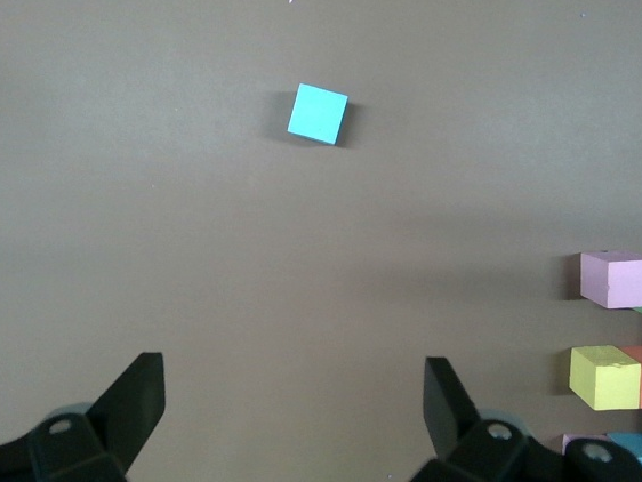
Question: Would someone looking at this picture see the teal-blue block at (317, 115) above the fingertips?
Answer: Yes.

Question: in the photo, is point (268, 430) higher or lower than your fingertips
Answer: Point (268, 430) is lower in the photo.

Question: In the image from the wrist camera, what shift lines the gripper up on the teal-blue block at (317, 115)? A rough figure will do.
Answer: I'd say 0 cm to the right and 14 cm up.

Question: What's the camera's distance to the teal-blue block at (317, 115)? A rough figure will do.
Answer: Roughly 53 cm.

